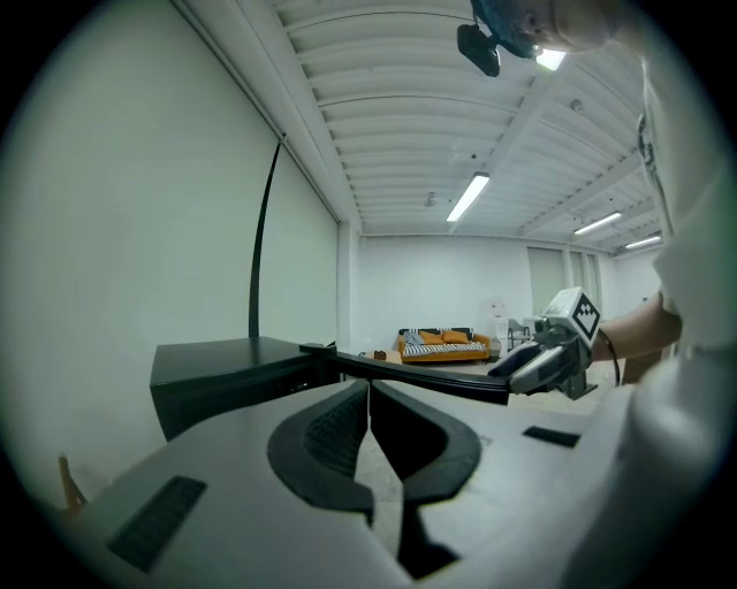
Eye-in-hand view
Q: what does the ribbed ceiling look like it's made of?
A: It looks like white-painted corrugated metal.
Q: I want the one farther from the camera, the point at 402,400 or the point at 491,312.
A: The point at 491,312.
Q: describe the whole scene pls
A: A fisheye view looks past dark gripper jaws into a bright white room with strip lights on a ribbed ceiling. A dark box-like object with a long black bar sits just beyond the jaws, and a person on the right has a hand-held device with a black-and-white marker on it. An orange sofa with striped covers stands by the far wall.
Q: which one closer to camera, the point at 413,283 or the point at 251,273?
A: The point at 251,273.
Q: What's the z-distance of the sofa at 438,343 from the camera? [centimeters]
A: 325 centimetres.
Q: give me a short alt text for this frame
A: Wrist-camera view of a white room
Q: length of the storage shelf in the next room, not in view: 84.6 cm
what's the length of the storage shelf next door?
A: The storage shelf is noted as 84.6 cm long.
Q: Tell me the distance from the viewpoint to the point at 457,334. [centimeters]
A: 335 centimetres.
